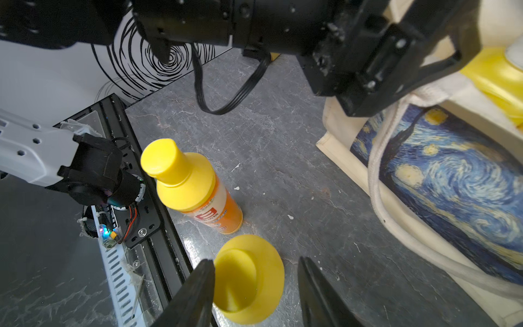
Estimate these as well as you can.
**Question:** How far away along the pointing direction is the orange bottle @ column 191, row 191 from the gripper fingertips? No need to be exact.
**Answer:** Still 0.07 m.

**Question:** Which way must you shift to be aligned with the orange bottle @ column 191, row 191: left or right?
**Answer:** The answer is left.

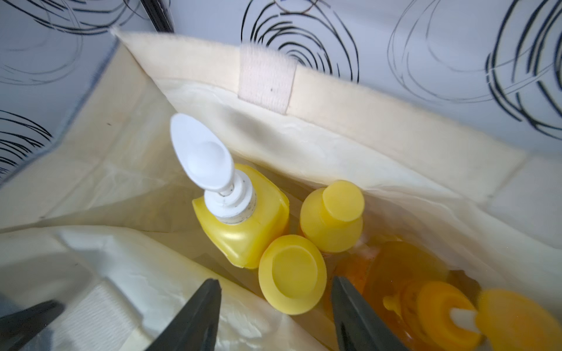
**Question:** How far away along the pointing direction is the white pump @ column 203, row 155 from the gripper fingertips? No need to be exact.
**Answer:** Still 0.03 m.

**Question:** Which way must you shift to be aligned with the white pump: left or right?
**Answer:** The answer is left.

